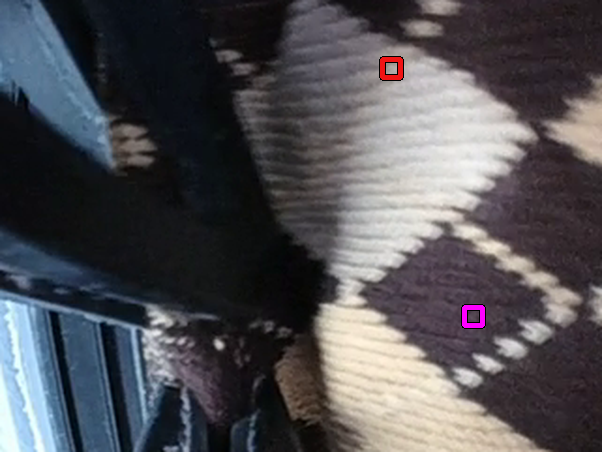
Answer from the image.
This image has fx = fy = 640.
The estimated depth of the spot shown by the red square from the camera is 6.8 cm.
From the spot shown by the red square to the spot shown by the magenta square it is 2.9 cm.
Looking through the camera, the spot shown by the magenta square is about 7.0 cm away.
